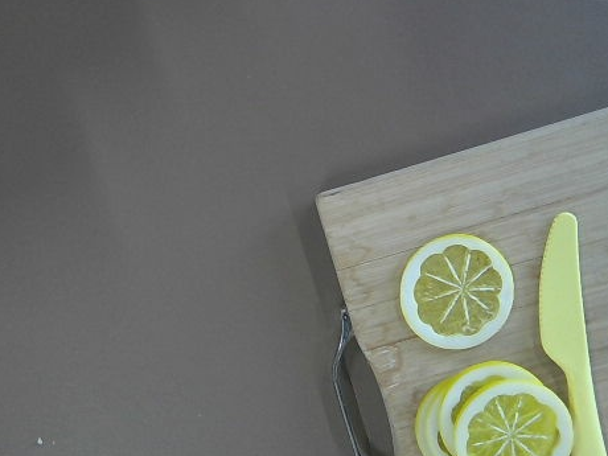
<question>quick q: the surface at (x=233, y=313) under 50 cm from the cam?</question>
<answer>Yes.</answer>
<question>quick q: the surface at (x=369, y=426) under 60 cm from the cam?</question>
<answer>Yes.</answer>
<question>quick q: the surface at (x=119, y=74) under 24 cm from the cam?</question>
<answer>No.</answer>
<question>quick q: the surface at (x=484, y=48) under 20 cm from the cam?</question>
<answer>No.</answer>
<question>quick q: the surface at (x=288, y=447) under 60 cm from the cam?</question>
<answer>Yes.</answer>
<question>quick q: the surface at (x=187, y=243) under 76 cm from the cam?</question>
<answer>Yes.</answer>
